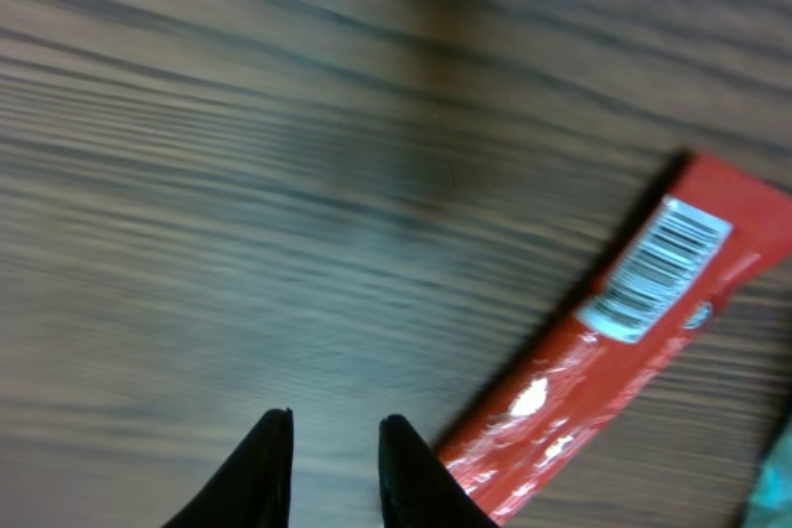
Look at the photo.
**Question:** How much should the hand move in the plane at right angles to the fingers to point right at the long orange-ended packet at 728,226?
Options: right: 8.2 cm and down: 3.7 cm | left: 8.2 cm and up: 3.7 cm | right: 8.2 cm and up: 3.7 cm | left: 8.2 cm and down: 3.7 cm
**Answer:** right: 8.2 cm and up: 3.7 cm

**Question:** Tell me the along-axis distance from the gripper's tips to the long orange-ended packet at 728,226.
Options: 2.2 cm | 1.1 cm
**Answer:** 2.2 cm

